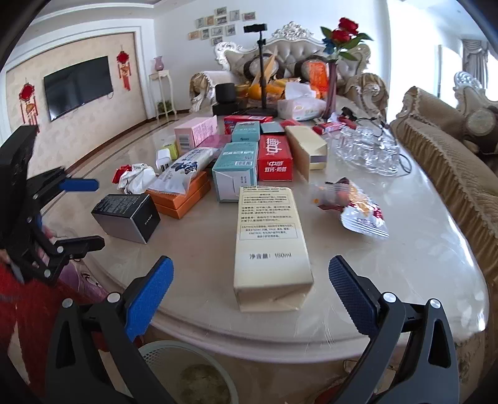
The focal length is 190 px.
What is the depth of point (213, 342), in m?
0.11
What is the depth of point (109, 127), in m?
2.30
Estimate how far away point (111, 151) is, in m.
2.11
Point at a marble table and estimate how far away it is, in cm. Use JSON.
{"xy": [405, 264], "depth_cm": 14.0}
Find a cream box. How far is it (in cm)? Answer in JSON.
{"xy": [269, 245], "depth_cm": 11.9}
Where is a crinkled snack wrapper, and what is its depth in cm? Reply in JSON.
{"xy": [352, 208], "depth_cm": 15.0}
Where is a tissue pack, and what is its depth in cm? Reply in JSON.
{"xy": [300, 107], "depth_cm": 49.4}
